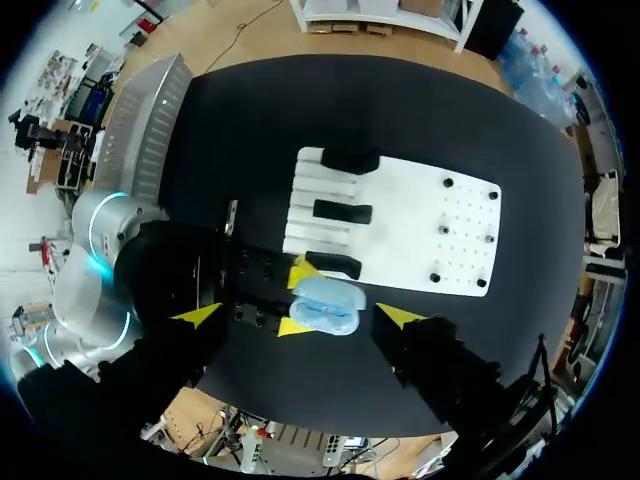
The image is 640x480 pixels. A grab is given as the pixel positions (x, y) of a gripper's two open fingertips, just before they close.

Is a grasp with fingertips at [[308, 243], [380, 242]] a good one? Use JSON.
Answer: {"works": false, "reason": "misses"}

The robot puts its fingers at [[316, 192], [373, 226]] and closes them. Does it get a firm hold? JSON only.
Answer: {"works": true}

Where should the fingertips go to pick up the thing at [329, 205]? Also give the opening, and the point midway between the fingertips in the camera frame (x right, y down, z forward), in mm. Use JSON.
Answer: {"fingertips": [[308, 216], [378, 210]], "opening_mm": 84, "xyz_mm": [42, -23, 244]}

